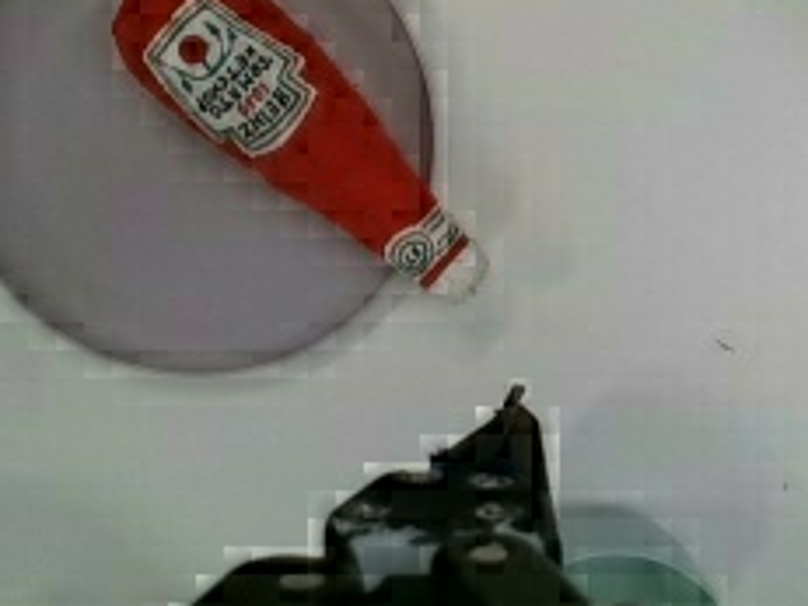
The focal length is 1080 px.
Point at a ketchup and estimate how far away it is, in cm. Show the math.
Location: (292, 117)
Endpoints: (270, 182), (346, 82)
Span in the image = sqrt((346 - 270)^2 + (182 - 82)^2) = 126 px
True span: about 5.9 cm
Depth = focal length * true span / span in the image = 1080 * 5.9 / 126 = 50.6 cm
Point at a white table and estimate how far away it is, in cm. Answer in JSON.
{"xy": [802, 176], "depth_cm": 55.6}
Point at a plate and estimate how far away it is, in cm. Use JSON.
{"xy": [71, 229], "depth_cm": 52.2}
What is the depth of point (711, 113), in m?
0.549
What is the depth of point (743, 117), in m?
0.551
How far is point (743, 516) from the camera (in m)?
0.555
